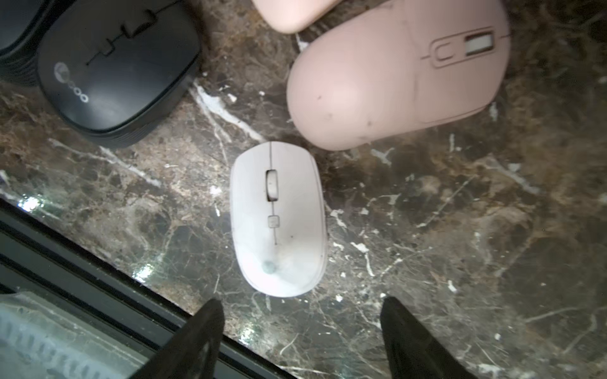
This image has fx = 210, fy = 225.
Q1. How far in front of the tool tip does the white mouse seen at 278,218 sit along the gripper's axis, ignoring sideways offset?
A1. 4.0 cm

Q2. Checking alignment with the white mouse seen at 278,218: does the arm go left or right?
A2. Left

